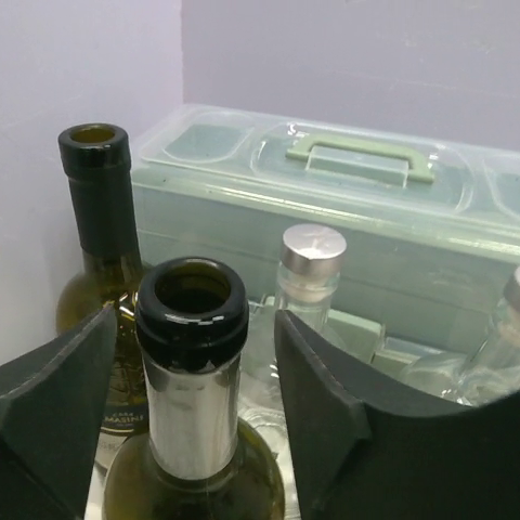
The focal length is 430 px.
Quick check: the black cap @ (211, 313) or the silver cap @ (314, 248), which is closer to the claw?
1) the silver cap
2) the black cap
2)
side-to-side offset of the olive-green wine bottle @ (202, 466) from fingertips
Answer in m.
right: 0.003 m
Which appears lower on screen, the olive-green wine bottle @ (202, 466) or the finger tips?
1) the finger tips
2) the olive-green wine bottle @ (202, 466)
2)
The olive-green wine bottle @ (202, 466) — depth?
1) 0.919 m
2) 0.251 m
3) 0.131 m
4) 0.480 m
3)
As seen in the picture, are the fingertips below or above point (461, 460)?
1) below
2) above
2)
